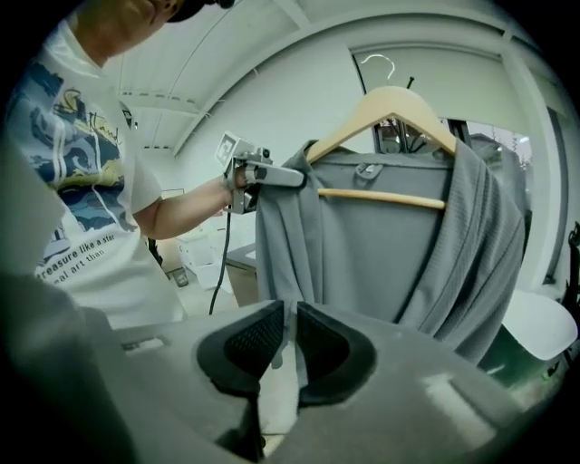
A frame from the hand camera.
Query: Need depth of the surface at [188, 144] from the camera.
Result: The depth is 2.06m.
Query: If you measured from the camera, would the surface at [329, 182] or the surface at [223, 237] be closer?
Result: The surface at [329, 182], I think.
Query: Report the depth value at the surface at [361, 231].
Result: That's 0.19m.
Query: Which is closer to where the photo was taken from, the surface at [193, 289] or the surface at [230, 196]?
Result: Closer: the surface at [230, 196]
